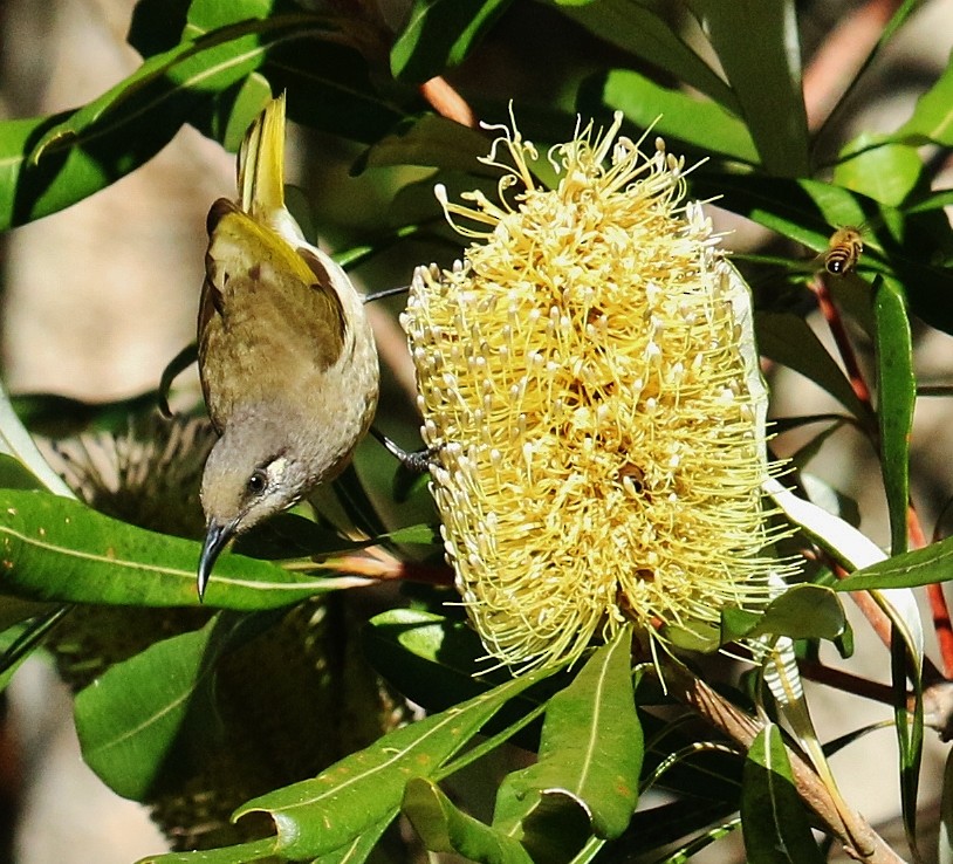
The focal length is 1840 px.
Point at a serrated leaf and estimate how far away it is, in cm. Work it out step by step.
Pixel: (375, 776)
Edges: (171, 861), (543, 674)
Size in pixels = sqrt((543 - 171)**2 + (861 - 674)**2) = 416 px
Actual size ~ 10.2 cm
Depth = focal length * actual size / size in pixels = 1840 * 10.2 / 416 = 45.1 cm
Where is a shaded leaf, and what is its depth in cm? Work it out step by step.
Pixel: (895, 403)
Edges: (888, 279), (899, 550)
Size in pixels = sqrt((899 - 888)**2 + (550 - 279)**2) = 271 px
Actual size ~ 7.3 cm
Depth = focal length * actual size / size in pixels = 1840 * 7.3 / 271 = 49.6 cm
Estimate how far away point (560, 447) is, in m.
0.513
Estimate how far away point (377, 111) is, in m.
0.622
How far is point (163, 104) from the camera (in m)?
0.605
